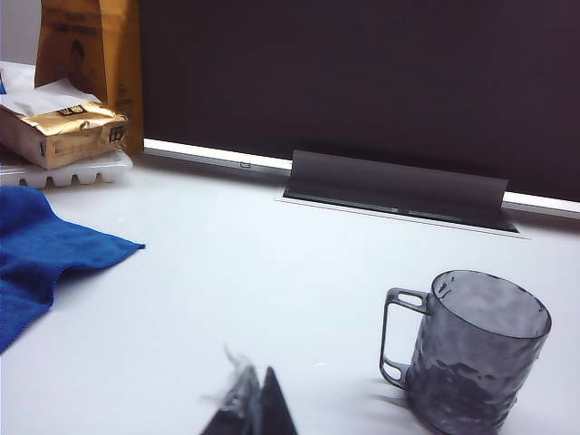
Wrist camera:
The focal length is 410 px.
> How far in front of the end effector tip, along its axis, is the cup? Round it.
12 cm
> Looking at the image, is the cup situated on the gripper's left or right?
Right
